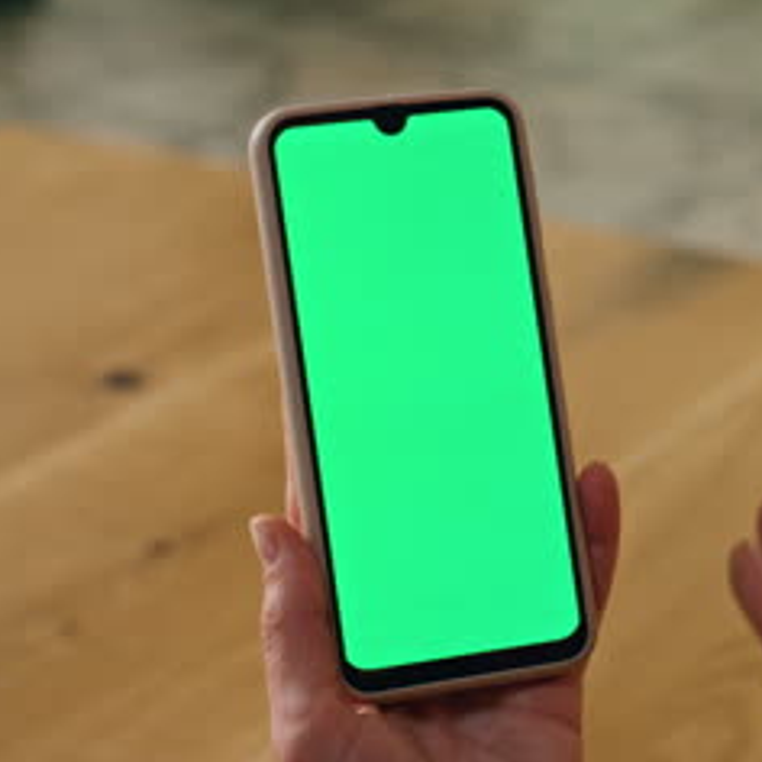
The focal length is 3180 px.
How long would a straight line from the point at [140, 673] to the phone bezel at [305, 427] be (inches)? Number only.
3.7
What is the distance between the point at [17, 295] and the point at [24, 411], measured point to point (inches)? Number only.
3.7
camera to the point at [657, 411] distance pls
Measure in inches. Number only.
41.2
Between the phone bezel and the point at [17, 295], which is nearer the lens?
phone bezel
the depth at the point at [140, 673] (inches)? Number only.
35.0
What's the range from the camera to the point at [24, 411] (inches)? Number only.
40.1
